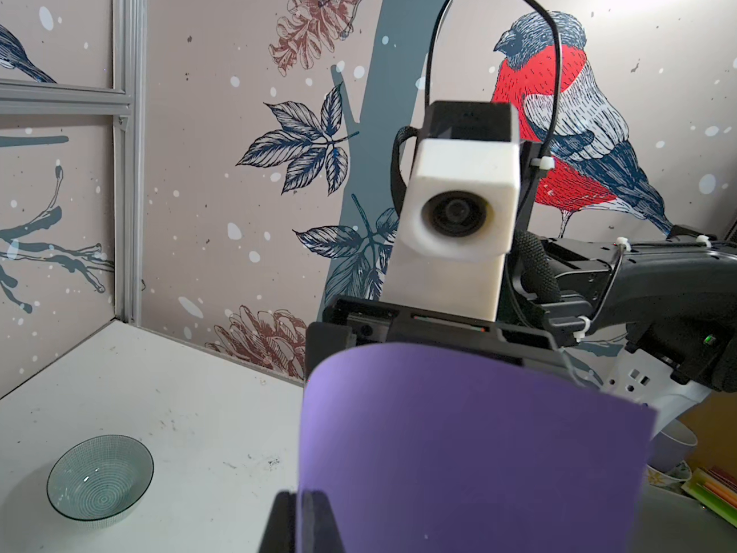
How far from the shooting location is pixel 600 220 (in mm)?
696

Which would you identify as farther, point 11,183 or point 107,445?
point 11,183

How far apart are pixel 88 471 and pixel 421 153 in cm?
54.7

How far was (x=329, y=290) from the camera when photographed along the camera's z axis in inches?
30.25

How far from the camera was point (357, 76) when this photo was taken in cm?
63.9

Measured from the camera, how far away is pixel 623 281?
313 millimetres

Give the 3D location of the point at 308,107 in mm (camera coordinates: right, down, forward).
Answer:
(-107, -268, 656)

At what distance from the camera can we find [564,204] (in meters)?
0.691

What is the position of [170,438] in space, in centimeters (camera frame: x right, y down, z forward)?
(-30.9, 23.6, 55.0)

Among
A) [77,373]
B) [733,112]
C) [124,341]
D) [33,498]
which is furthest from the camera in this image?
[124,341]

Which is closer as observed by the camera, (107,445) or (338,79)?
(107,445)

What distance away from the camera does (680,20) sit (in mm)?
603

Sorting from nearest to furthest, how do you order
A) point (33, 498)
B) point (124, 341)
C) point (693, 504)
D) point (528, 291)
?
point (528, 291) < point (33, 498) < point (124, 341) < point (693, 504)

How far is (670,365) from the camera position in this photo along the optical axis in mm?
424

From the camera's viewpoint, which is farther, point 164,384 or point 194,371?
point 194,371

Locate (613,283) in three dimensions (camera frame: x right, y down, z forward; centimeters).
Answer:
(16.7, 0.5, 30.1)

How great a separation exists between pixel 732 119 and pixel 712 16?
13.5 centimetres

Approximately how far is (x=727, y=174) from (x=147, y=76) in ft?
3.093

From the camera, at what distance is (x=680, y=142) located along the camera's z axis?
653 millimetres

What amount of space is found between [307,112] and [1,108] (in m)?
0.427

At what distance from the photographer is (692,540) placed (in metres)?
0.720

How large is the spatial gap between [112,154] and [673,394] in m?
0.901

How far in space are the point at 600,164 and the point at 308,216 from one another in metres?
0.475
